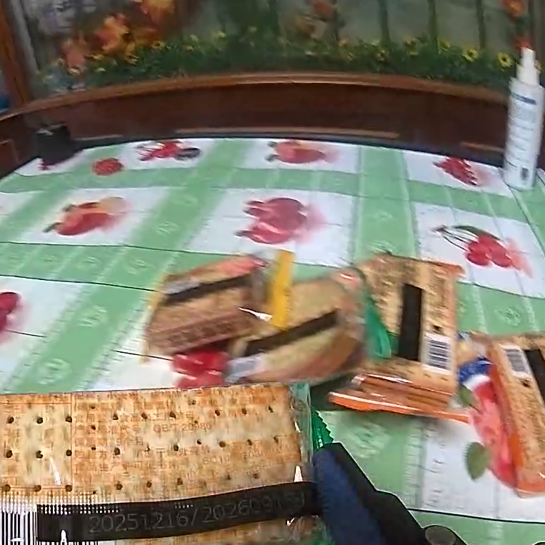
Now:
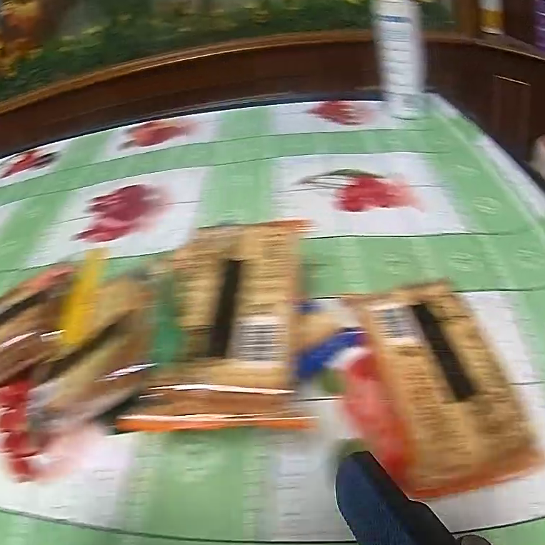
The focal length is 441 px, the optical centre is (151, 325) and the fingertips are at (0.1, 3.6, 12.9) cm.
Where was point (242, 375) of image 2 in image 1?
[430, 377]
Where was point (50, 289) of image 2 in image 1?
[250, 276]
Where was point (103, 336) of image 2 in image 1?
[312, 326]
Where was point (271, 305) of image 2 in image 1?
[442, 328]
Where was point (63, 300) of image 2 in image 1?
[269, 288]
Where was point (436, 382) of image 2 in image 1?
[543, 409]
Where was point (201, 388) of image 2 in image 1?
[401, 381]
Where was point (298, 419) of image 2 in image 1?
[458, 419]
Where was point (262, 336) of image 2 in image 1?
[440, 350]
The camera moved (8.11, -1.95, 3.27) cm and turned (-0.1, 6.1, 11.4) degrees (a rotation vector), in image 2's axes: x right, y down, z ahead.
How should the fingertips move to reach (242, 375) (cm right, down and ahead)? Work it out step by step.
Same point in image 1: (430, 377)
Lens distortion: too large to triangulate
Estimated depth ~ 16.2 cm
Right of the camera = (x - centre x) * depth / focal length = (242 - 151) * 16.2 / 441 = 3.3 cm
Down from the camera = (y - centre y) * depth / focal length = (375 - 325) * 16.2 / 441 = 1.8 cm
From the fingertips = (right, down, depth) - fingertips = (3.3, 1.8, 16.2) - (0.1, 3.6, 12.9) = (3.2, -1.8, 3.3) cm
Would the fingertips close on that exact spot? no
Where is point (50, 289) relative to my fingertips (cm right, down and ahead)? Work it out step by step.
Same point in image 1: (250, 276)
Lens distortion: small
Corrected for the turn = (250, 276) rotated by (0.1, -6.1, -11.4) degrees = (191, 262)
Disparity in x = 191 - 50 = 141 px
Pixels from centre = 191 - 151 = 40 px
Depth = (focal length * move right - pixels from centre * move ahead) / disparity = (441 * 8.11 - 40 * 3.27) / 141 = (3576.51 - 130.8) / 141 = 3445.71 / 141 = 24.4 cm
Right of the camera = (x - centre x) * depth / focal length = (50 - 151) * 24.4 / 441 = -5.6 cm
Down from the camera = (y - centre y) * depth / focal length = (289 - 325) * 24.4 / 441 = -2.0 cm
From the fingertips = (right, down, depth) - fingertips = (-5.6, -2.0, 24.4) - (0.1, 3.6, 12.9) = (-5.7, -5.6, 11.5) cm
Would the fingertips close on that exact spot? no
